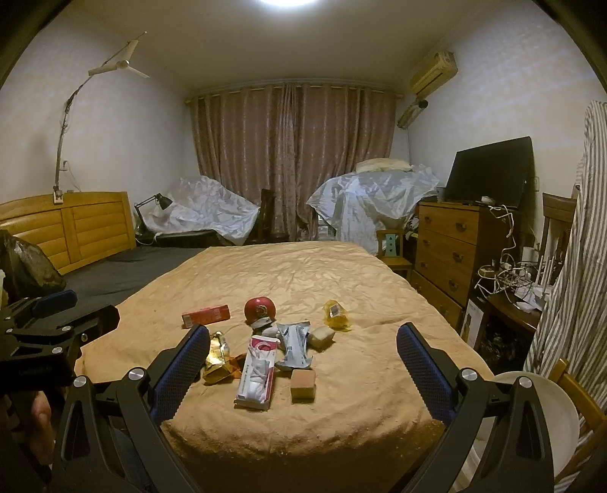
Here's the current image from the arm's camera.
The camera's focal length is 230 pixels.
estimated depth of pixel (384, 135) (m) ... 2.54
pixel (384, 135) ↔ pixel (406, 372) distance (m) ... 2.92
depth separation pixel (130, 107) to pixel (186, 180) (m) ... 0.99
pixel (186, 180) distance from pixel (173, 299) (m) ... 2.11
Euclidean distance pixel (417, 324) to pixel (130, 107) (m) ... 2.56
